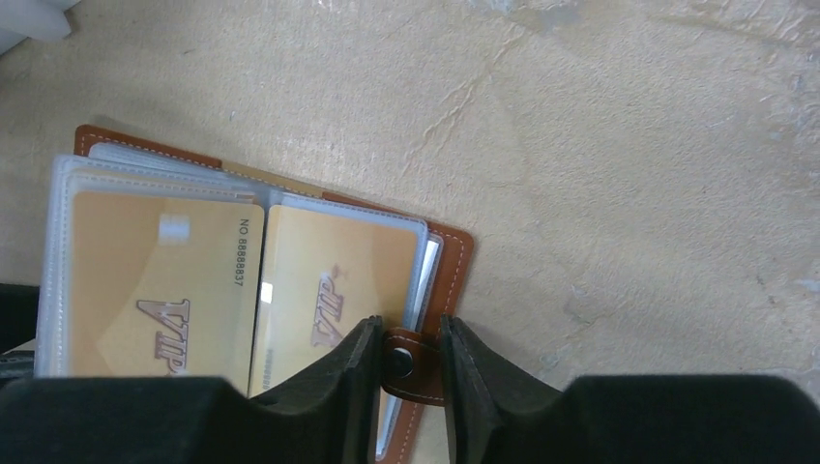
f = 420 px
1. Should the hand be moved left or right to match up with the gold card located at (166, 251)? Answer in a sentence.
The side of the gripper that the gold card located at (166, 251) is on is the left.
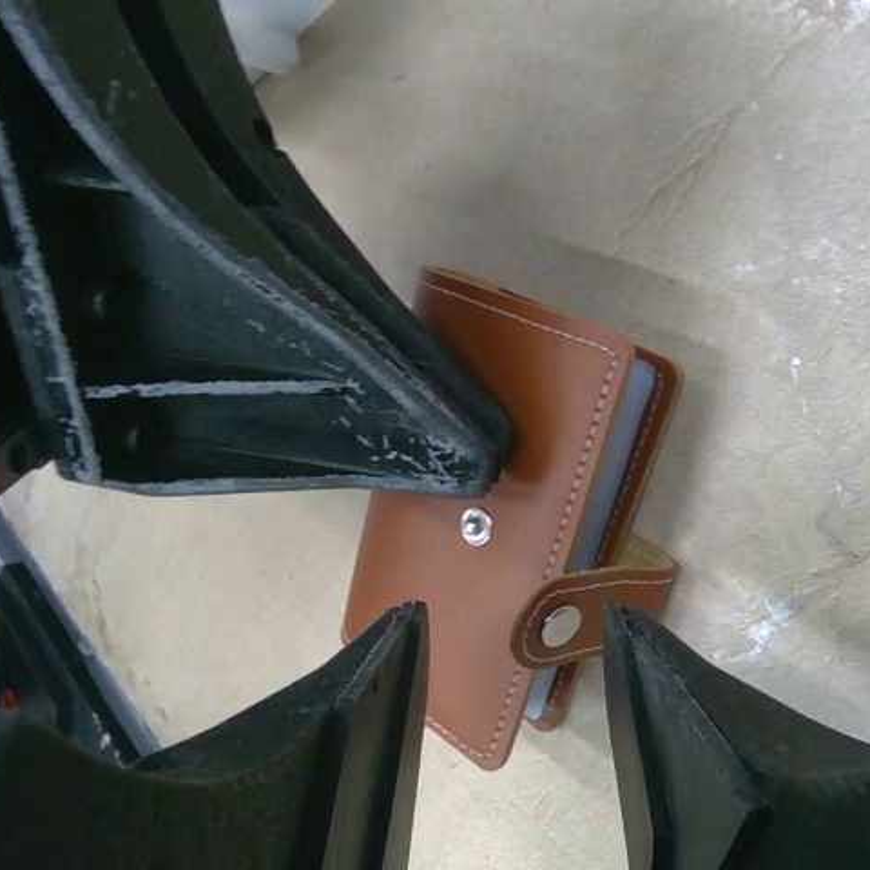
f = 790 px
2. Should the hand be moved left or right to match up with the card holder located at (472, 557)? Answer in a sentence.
The side of the gripper that the card holder is on is the left.
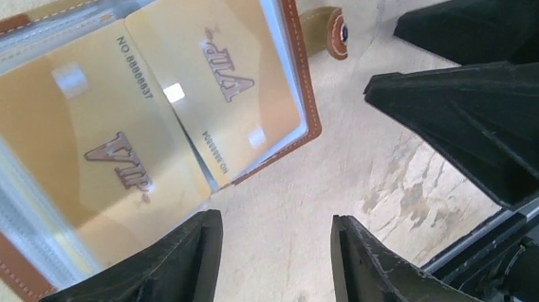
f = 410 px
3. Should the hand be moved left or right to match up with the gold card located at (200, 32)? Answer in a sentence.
The side of the gripper that the gold card located at (200, 32) is on is the left.
